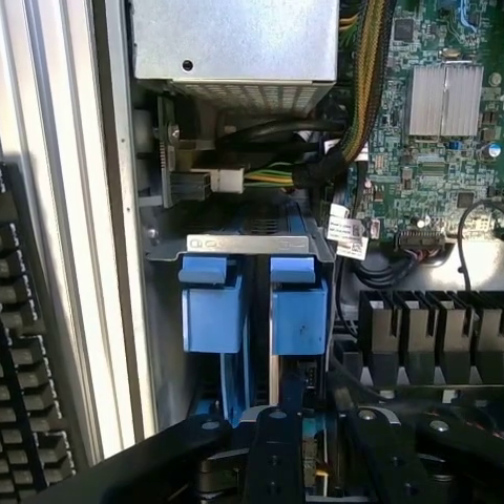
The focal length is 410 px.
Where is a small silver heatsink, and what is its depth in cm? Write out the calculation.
Pixel: (445, 93)
Edge pixels: (445, 65), (445, 135)
Span in the image = 135 - 65 = 70 px
Actual span ~ 4.3 cm
Distance from the camera = focal length * actual span / span in the image = 410 * 4.3 / 70 = 25.2 cm
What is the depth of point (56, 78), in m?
0.285
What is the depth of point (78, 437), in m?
0.351
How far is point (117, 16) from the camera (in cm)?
12.0
